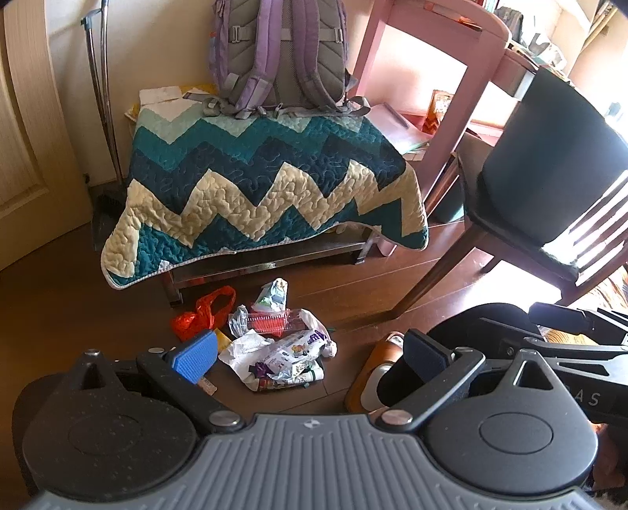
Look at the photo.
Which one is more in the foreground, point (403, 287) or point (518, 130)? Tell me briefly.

Of point (403, 287) and point (518, 130), the one in front from the camera's view is point (518, 130).

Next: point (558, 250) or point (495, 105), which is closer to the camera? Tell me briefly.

Between point (558, 250) and point (495, 105), the one that comes first in depth is point (558, 250).

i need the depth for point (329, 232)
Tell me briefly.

From the viewpoint of this photo, point (329, 232) is 831 millimeters away.

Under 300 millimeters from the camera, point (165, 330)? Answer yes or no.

no

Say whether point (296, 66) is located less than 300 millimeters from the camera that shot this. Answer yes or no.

no

